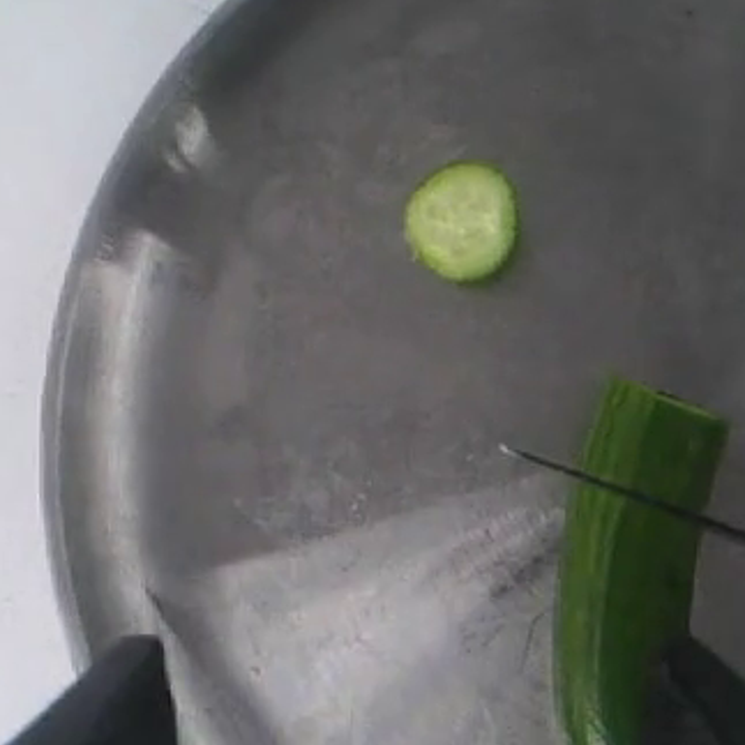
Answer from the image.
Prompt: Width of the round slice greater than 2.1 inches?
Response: Nope.

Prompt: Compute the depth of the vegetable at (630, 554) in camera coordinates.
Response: 8.1 inches or so.

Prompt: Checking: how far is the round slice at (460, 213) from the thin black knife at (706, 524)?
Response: That's roughly 3.2 inches.

